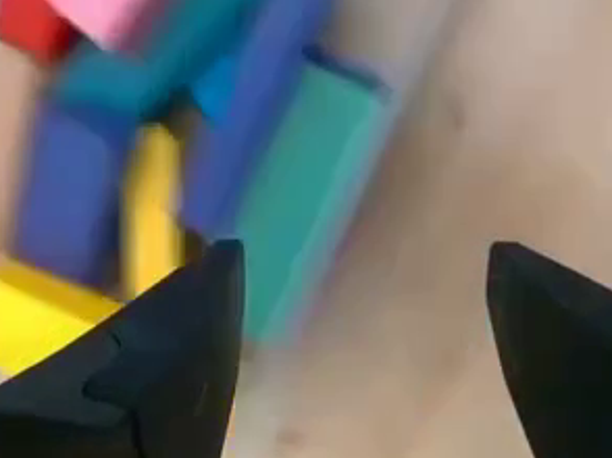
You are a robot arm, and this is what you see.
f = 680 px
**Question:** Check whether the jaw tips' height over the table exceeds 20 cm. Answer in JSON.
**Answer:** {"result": false}

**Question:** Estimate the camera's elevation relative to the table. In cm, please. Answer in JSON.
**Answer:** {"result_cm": 20.0}

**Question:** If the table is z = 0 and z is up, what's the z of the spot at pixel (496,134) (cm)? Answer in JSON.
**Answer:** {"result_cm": 0.0}

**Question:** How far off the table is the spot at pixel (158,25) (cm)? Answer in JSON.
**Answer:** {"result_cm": 3.4}

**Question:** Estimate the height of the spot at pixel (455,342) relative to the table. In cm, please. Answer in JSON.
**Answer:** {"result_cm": 0.0}

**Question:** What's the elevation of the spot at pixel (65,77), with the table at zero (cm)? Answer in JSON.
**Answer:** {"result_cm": 3.5}

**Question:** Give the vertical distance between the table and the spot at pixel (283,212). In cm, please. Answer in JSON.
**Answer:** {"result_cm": 3.2}

